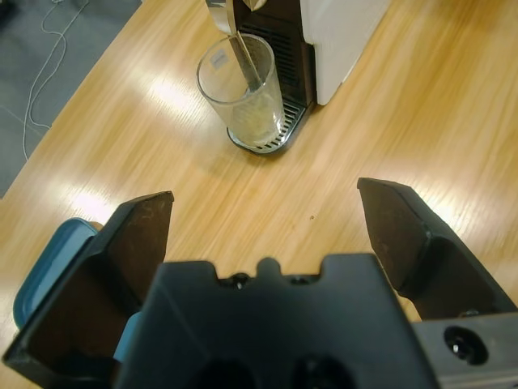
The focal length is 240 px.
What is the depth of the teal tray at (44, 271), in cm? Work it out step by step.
Physical span ≈ 17.0 cm
Opposite edges: (13, 312), (85, 220)
Span in pixels = √((85 − 13)² + (312 − 220)²) = 117 px
Depth = focal length × physical span ÷ span in pixels = 240 × 17.0 ÷ 117 = 34.9 cm
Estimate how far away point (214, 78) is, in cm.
23.8
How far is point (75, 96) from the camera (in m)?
0.419
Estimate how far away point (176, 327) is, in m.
0.046
